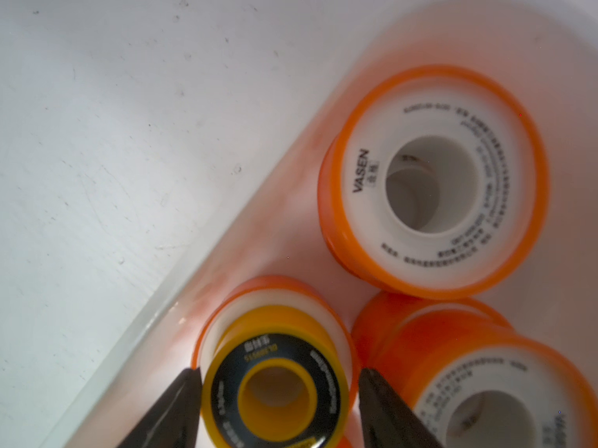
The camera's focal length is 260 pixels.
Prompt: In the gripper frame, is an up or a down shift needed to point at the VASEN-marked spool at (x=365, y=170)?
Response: The gripper should go up.

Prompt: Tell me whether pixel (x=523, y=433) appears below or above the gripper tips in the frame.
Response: Pixel (x=523, y=433) appears below the gripper tips in the frame.

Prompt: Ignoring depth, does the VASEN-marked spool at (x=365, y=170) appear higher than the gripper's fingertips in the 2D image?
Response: Yes.

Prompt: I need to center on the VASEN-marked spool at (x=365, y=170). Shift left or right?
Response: My answer: right.

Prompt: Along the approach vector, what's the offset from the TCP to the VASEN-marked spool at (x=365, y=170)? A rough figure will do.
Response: Approx. 2 cm.

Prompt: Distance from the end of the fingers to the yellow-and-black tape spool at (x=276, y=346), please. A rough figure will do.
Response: roughly 2 cm

